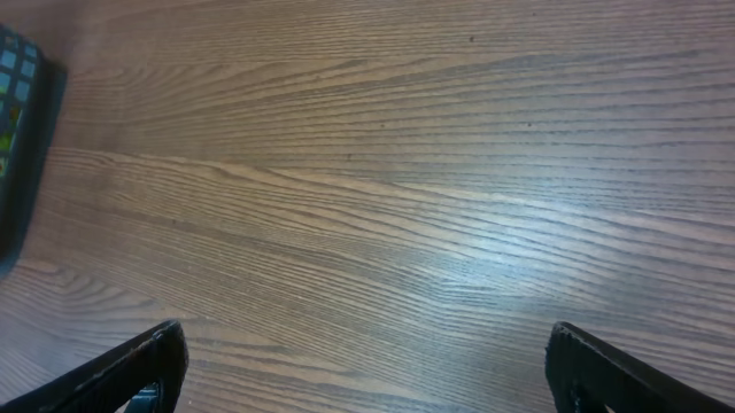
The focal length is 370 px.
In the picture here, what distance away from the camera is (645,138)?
261 mm

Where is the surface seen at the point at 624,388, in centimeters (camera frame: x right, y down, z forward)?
(4.8, 3.4, 6.7)

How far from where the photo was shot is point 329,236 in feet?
1.125

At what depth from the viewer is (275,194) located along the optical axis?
376mm

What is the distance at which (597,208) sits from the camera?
0.865ft

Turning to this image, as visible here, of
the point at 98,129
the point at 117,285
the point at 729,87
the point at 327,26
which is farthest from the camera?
the point at 98,129

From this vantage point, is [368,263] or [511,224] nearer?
[511,224]

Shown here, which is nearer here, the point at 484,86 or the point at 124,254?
the point at 484,86

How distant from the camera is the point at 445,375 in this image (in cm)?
28.1

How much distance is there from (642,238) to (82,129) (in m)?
0.672

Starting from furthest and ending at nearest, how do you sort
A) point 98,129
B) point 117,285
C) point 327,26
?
point 98,129, point 117,285, point 327,26

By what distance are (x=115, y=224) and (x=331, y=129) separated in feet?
1.029

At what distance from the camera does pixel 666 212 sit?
248mm

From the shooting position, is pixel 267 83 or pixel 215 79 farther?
pixel 215 79

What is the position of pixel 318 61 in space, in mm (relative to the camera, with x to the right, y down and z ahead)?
(-47, -150, 388)

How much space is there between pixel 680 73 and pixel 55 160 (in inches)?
28.91

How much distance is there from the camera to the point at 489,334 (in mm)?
275

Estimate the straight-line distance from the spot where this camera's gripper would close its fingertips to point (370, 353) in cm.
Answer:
23.0

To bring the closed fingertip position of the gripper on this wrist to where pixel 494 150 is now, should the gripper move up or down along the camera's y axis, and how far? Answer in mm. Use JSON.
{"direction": "up", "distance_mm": 78}

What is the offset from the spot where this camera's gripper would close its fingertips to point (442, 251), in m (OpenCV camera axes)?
(0.064, 0.003, 0.205)

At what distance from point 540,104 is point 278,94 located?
258 millimetres

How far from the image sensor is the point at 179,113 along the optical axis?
1.500 feet

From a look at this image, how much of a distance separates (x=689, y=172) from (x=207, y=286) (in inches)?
16.57

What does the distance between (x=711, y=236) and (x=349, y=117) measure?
0.286m

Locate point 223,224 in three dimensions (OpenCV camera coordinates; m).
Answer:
(-0.149, 0.021, 0.395)

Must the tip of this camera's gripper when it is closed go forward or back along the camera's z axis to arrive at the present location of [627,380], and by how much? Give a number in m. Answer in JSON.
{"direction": "back", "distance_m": 0.028}

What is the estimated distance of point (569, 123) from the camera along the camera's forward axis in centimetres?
28.2
